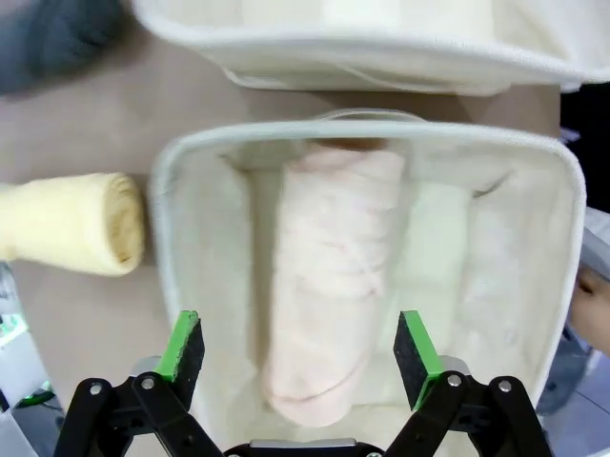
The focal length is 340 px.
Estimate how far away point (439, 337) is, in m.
0.292
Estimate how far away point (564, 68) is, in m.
0.103
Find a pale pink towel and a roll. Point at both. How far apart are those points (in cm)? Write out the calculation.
Pale pink towel: at (329, 285), depth ≈ 20.1 cm
Roll: at (298, 347), depth ≈ 22.3 cm
Difference across the image ≈ 4.9 cm
Depth difference = 22.3 − 20.1 = 2.2 cm
Distance = √(difference across the image² + depth difference²) = √(4.9² + 2.2²) = 5.4 cm
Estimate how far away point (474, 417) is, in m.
0.085
